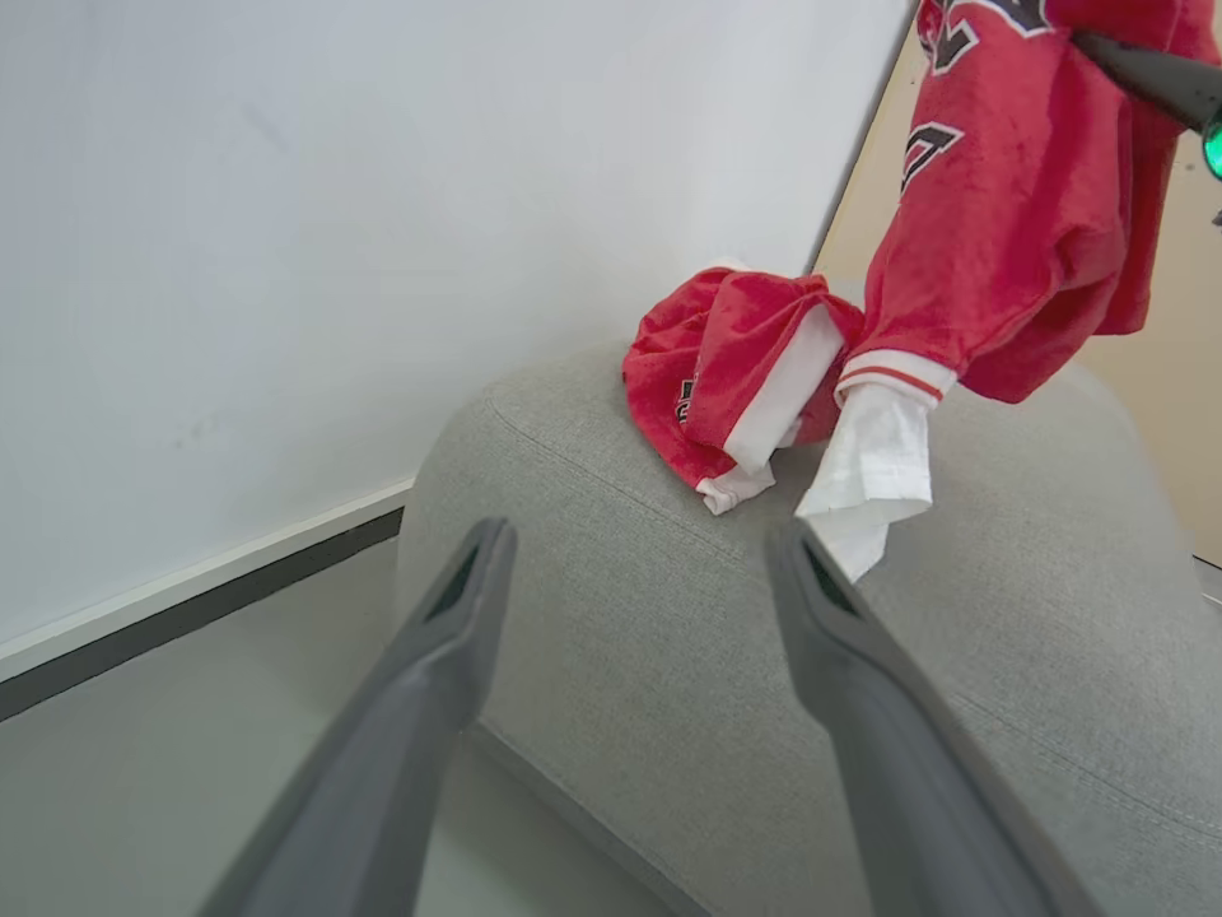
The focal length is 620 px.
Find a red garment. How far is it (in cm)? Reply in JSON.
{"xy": [735, 354], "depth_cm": 34.0}
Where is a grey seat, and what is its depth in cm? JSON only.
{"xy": [1029, 587], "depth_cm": 34.3}
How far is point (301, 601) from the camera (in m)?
0.619
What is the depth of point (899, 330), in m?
0.280
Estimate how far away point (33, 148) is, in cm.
31.8
